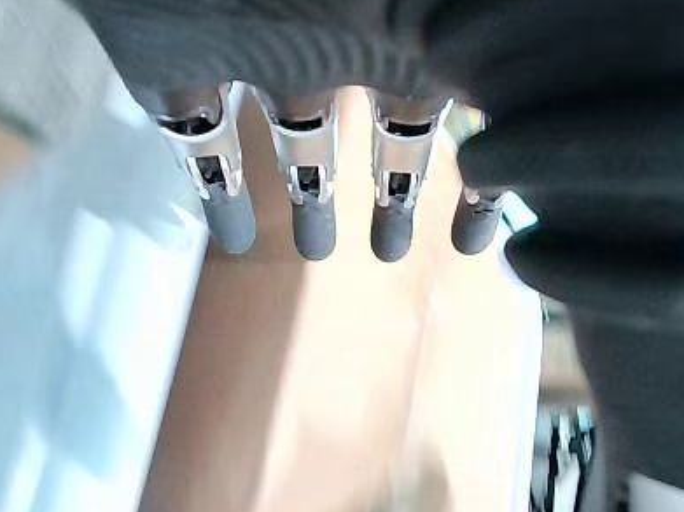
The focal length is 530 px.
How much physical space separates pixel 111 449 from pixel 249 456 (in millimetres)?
40

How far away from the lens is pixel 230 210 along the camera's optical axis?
142 millimetres

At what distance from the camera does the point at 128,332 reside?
0.15m

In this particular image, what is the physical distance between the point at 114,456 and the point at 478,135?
11.7 centimetres

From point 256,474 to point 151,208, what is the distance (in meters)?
0.09

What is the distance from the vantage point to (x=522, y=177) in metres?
0.07

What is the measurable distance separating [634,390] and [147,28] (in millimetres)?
89

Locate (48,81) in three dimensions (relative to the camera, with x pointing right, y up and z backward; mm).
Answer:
(-305, 178, -599)

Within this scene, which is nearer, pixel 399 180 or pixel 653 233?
pixel 653 233

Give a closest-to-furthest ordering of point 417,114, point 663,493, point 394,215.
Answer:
point 663,493 < point 417,114 < point 394,215

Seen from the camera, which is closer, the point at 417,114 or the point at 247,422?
the point at 417,114

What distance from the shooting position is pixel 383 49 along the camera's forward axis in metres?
0.08

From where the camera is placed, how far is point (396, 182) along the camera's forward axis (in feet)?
0.45

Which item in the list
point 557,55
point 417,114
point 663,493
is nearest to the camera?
point 557,55

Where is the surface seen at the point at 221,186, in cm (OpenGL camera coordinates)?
(-3.0, 1.7, -13.6)

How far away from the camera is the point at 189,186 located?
154 millimetres

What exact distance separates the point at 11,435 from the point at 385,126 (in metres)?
0.14

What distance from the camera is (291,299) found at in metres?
0.17

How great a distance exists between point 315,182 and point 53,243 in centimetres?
10.8

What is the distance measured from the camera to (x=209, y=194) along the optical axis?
0.452ft

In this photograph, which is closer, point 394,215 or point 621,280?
point 621,280

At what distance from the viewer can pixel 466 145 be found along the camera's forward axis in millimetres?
77

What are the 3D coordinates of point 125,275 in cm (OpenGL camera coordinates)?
(-6.3, -0.6, -15.7)
